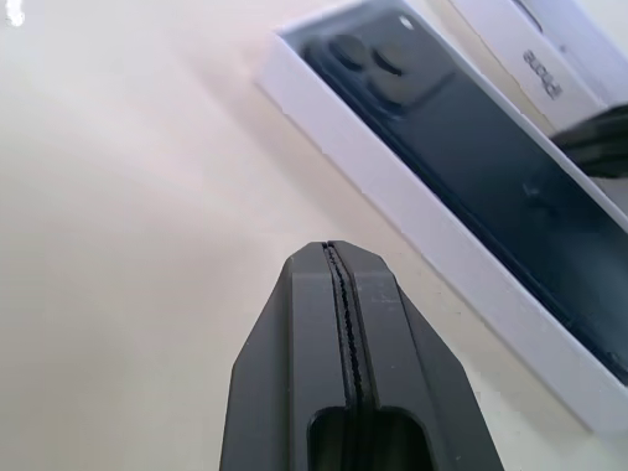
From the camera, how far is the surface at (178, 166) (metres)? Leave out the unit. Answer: 0.140
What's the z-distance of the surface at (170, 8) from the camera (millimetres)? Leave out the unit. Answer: 172
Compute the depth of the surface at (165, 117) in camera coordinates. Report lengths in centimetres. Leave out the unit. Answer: 14.6
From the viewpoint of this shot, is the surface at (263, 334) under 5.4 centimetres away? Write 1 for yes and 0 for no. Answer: 0
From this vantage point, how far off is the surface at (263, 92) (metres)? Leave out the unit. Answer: 0.173
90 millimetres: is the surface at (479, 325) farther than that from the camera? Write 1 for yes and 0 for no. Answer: 1
